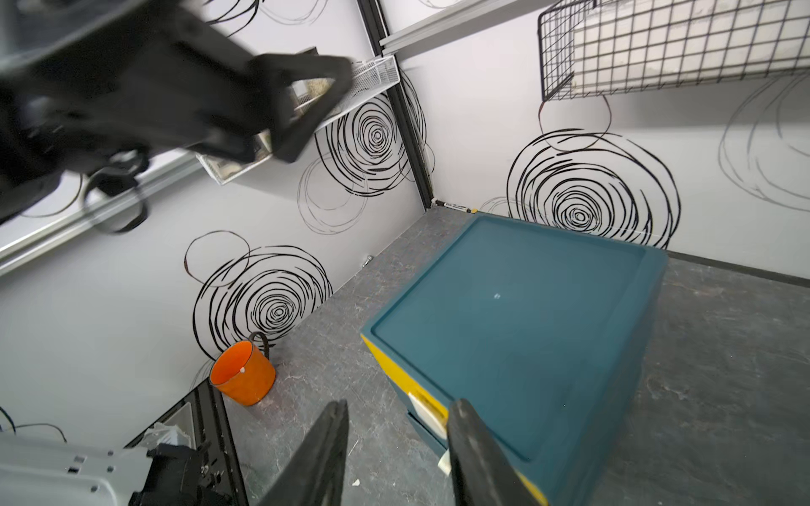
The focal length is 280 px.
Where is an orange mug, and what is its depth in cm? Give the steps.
Pixel: (243, 373)
Edges: (227, 348), (268, 390)
Size in the image = sqrt((268 - 227)**2 + (390 - 348)**2) = 59 px
True size ~ 11.2 cm
Distance = focal length * true size / size in the image = 280 * 11.2 / 59 = 53.2 cm
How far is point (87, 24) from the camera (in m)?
0.093
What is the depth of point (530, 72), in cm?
52.6
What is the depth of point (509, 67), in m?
0.549
